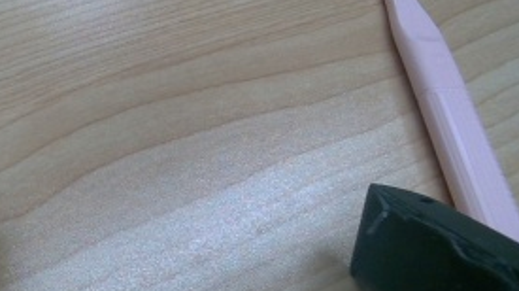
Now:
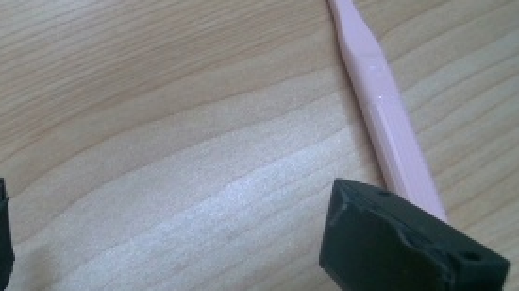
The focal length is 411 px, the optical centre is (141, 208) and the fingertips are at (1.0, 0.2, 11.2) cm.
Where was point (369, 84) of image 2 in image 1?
[428, 71]
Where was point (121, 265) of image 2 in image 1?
[129, 253]
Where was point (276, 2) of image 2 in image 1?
out of view
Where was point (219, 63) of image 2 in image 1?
[254, 40]
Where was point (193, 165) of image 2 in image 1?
[220, 146]
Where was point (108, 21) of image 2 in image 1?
out of view
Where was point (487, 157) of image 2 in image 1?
out of view
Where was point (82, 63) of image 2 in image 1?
[100, 30]
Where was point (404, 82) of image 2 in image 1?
[468, 72]
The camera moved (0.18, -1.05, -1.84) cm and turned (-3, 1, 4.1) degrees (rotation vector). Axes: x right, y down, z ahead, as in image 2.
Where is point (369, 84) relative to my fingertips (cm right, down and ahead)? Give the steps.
Same point in image 1: (428, 71)
Lens distortion: small
Without the rotation = (428, 71) rotated by (3, -1, -4.1) degrees = (412, 28)
Parallax in y = 28 - 84 = -56 px
Pixels from centre = 28 - 208 = -180 px
Depth = (focal length × move down - pixels from centre × move ahead) / parallax = (411 × (-1.05) - (-180) × (-1.84)) / (-56) = (-431.55 - 331.2) / (-56) = -762.75 / (-56) = 13.6 cm
Right of the camera = (x - centre x) × depth / focal length = (369 - 141) × 13.6 / 411 = 7.5 cm
Down from the camera = (y - centre y) × depth / focal length = (84 - 208) × 13.6 / 411 = -4.1 cm
From the fingertips = (right, down, depth) - fingertips = (7.5, -4.1, 13.6) - (1.0, 0.2, 11.2) = (6.5, -4.3, 2.4) cm
Between the fingers? no
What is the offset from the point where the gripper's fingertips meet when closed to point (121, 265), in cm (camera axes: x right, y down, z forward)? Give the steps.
Same point in image 1: (129, 253)
Lens distortion: small
Without the rotation = (129, 253) rotated by (3, -1, -4.1) degrees = (124, 232)
Parallax in y = 232 - 265 = -33 px
Pixels from centre = 232 - 208 = 24 px
Depth = (focal length × move down - pixels from centre × move ahead) / parallax = (411 × (-1.05) - 24 × (-1.84)) / (-33) = (-431.55 - (-44.16)) / (-33) = -387.39 / (-33) = 11.7 cm
Right of the camera = (x - centre x) × depth / focal length = (121 - 141) × 11.7 / 411 = -0.6 cm
Down from the camera = (y - centre y) × depth / focal length = (265 - 208) × 11.7 / 411 = 1.6 cm
From the fingertips = (right, down, depth) - fingertips = (-0.6, 1.6, 11.7) - (1.0, 0.2, 11.2) = (-1.6, 1.4, 0.5) cm
Between the fingers? maybe
